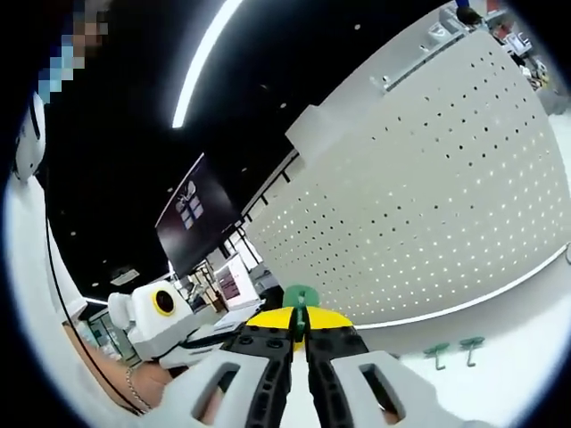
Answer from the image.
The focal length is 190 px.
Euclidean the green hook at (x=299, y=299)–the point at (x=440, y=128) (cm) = 25.8
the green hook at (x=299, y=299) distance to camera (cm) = 11.7
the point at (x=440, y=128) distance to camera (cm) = 17.2
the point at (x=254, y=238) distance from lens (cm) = 51.6
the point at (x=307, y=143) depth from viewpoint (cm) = 294.4
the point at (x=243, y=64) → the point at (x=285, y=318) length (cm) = 253.5
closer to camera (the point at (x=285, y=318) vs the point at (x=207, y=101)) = point at (x=285, y=318)
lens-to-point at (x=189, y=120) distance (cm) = 195.1
